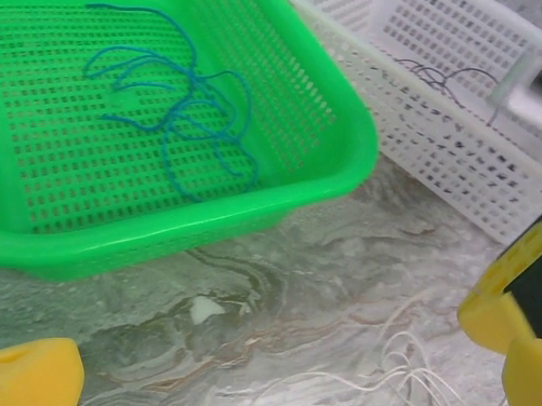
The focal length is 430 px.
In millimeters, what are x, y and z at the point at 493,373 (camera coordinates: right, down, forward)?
(169, 129, 313)

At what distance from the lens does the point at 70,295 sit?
0.861 feet

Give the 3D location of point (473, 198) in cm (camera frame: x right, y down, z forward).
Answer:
(18.2, -0.4, 37.4)

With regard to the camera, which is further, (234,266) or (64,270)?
(234,266)

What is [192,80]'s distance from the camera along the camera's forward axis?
1.306ft

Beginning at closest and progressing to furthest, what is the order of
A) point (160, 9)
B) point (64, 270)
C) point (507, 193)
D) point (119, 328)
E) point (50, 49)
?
point (64, 270)
point (119, 328)
point (507, 193)
point (50, 49)
point (160, 9)

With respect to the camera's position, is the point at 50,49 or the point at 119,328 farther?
the point at 50,49

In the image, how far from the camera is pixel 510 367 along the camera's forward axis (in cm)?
9.0

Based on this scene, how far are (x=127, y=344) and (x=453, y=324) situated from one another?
0.24 metres

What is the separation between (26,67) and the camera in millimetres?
355

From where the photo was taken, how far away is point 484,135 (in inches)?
12.14

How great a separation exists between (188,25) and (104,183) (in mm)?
220

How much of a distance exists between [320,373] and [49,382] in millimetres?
220

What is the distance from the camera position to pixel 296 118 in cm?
33.4

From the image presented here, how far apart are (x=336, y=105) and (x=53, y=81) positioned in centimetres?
23.5

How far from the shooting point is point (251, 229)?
314 mm

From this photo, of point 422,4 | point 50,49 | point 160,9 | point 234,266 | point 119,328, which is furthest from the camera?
point 422,4

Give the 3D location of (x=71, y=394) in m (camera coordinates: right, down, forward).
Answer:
(-0.043, 0.042, 0.093)

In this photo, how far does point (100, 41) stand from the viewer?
1.308 feet

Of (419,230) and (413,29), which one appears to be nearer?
(419,230)

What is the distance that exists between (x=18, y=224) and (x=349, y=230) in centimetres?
24.1

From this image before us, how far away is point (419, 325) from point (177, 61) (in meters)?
0.32

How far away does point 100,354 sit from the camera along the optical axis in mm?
247
